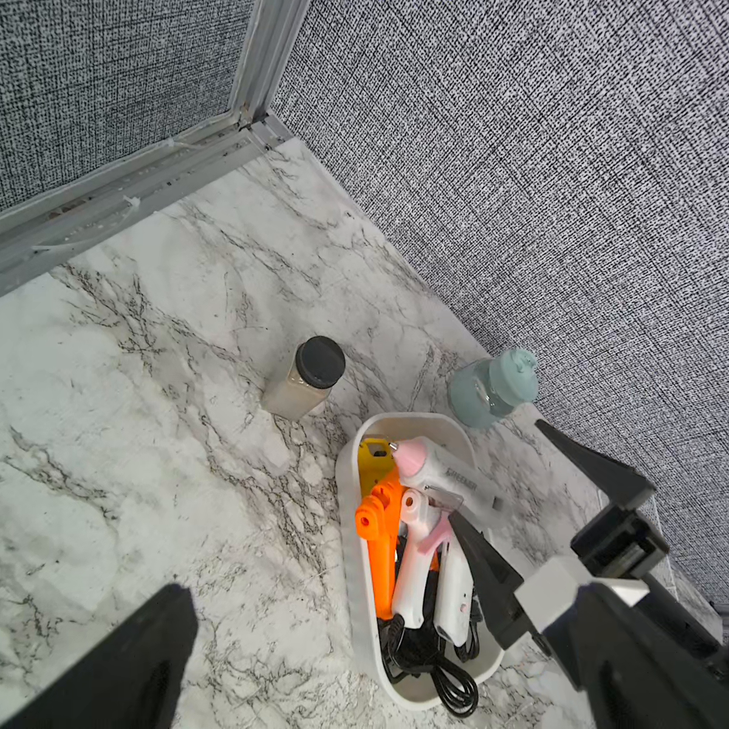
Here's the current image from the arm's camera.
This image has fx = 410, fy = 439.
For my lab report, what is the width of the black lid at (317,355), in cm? 4.3 centimetres
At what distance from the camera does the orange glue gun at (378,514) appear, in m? 0.340 metres
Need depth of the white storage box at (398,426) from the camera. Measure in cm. 44.6 centimetres
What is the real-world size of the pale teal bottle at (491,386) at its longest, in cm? 11.3 centimetres
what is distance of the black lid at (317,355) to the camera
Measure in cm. 35.1 centimetres
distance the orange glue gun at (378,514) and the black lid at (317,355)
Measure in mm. 135 millimetres
